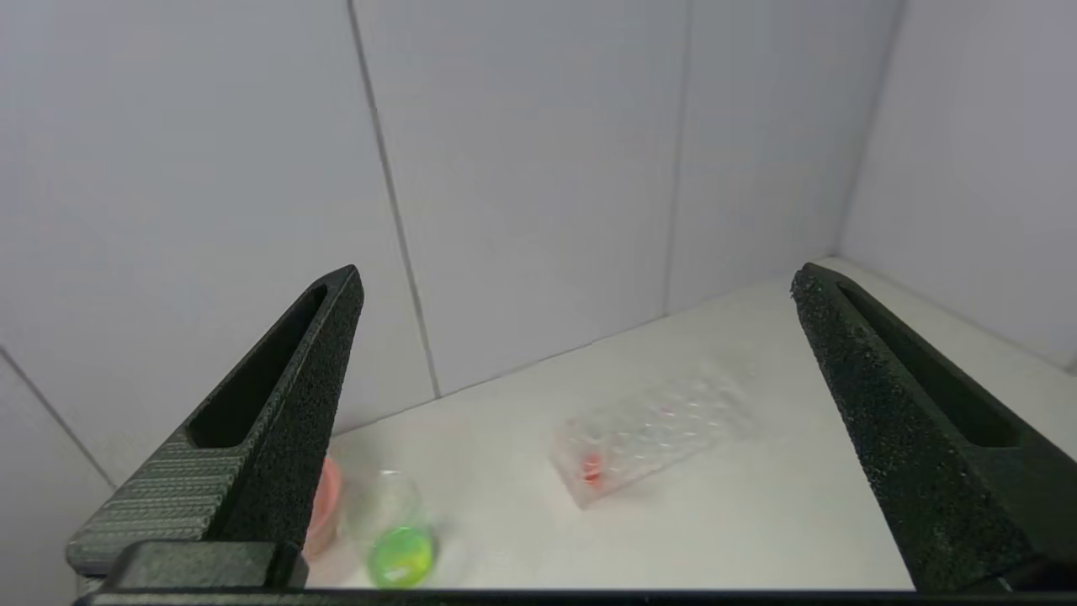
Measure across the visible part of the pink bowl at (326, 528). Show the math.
True size ≈ 10.4 cm
Edges: (317, 555), (336, 463)
Apparent size = √((336 − 317)² + (555 − 463)²) = 94 px
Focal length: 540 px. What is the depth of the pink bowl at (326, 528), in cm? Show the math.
Depth = focal length × true size / apparent size = 540 × 10.4 / 94 = 59.7 cm
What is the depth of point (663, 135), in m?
0.720
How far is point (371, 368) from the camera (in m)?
0.716
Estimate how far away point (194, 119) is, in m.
0.489
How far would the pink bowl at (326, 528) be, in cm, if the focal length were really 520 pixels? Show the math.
Depth = focal length × true size / apparent size = 520 × 10.4 / 94 = 57.5 cm
